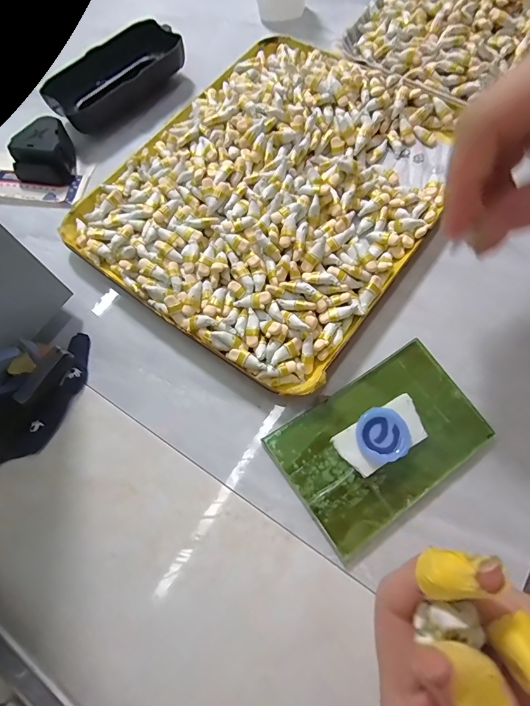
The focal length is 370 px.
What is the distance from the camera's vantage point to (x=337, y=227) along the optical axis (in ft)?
0.751

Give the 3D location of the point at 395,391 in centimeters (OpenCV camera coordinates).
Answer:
(7.1, 2.1, 20.3)

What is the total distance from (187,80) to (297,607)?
0.381 meters

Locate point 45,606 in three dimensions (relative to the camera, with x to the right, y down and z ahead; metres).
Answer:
(-0.104, 0.120, 0.176)

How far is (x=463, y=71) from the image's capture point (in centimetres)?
26.3

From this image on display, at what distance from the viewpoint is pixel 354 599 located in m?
0.174

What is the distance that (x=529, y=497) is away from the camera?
0.184 metres

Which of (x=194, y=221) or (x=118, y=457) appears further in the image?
(x=194, y=221)

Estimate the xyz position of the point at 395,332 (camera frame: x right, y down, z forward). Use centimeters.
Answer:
(7.8, -1.2, 22.0)

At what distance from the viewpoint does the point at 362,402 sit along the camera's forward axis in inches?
7.95

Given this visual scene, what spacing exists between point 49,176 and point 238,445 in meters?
0.235

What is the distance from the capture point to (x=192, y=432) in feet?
0.683

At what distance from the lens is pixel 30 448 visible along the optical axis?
8.19 inches

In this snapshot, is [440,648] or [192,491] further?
[192,491]

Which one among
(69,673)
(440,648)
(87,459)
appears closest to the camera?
(440,648)

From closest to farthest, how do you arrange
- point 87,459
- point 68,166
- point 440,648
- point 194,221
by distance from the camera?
point 440,648
point 87,459
point 194,221
point 68,166

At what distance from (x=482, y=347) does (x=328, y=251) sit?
0.345ft

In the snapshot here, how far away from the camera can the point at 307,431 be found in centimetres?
19.9

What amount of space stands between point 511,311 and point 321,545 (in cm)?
17.1

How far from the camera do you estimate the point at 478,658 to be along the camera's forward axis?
0.333 ft

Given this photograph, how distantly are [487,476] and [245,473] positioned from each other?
125 mm

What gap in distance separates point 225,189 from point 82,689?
0.261m

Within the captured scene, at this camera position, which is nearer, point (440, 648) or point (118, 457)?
point (440, 648)
